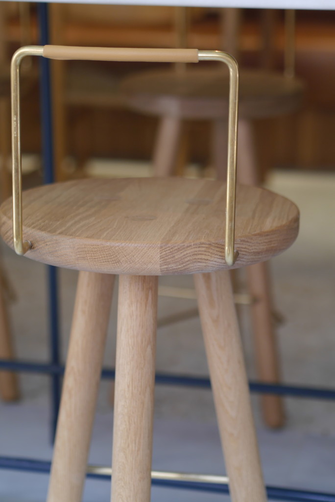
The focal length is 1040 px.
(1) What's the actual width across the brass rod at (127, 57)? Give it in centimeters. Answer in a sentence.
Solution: The span of the brass rod at (127, 57) from edge to edge is 26.6 cm.
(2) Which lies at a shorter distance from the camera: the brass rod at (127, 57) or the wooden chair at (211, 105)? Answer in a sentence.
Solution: In this photo, of the brass rod at (127, 57) and the wooden chair at (211, 105), the one closer to the camera is the brass rod.
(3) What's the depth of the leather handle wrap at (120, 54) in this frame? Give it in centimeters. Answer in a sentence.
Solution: Along the camera's viewing axis, the leather handle wrap at (120, 54) is 123.3 cm out.
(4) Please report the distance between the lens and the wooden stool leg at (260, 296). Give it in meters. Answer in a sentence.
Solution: The wooden stool leg at (260, 296) is at a depth of 1.979 m.
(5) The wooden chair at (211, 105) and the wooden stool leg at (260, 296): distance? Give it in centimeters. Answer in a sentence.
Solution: The segment joining the wooden chair at (211, 105) and the wooden stool leg at (260, 296) has a length of 38.1 cm.
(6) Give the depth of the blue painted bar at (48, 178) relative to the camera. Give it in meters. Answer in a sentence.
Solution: The depth of the blue painted bar at (48, 178) is 1.797 m.
